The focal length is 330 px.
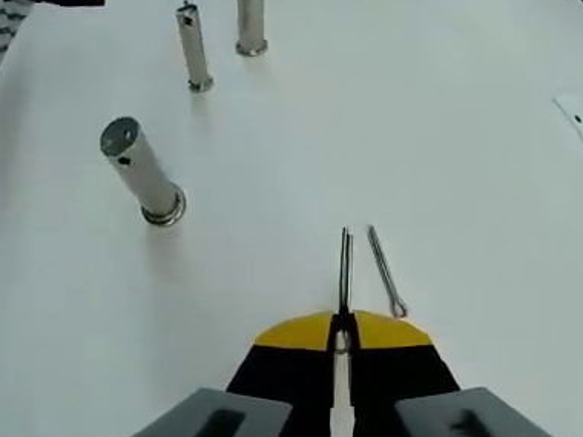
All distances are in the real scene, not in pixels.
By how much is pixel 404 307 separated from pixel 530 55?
0.338m

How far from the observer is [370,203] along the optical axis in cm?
18.3

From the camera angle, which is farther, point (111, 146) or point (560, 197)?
point (560, 197)

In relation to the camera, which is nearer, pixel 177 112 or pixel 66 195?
pixel 66 195

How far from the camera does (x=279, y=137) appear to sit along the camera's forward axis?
0.652ft

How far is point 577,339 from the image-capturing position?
5.75 inches

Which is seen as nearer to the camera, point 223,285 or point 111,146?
point 111,146

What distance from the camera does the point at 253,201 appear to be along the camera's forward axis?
0.180 metres

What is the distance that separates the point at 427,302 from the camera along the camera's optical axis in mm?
160

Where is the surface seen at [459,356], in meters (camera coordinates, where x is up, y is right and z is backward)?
(-0.078, 0.087, -0.148)

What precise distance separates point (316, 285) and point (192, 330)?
0.220 ft

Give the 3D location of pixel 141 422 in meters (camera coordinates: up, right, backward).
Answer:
(-0.106, -0.077, -0.128)

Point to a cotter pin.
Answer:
[345,264]

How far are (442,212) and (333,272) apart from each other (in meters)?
0.078

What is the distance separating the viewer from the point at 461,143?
0.205 m

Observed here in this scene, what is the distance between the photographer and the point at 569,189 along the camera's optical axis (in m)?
0.195

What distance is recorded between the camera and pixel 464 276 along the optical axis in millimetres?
166

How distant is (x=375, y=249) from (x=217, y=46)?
19.8 centimetres
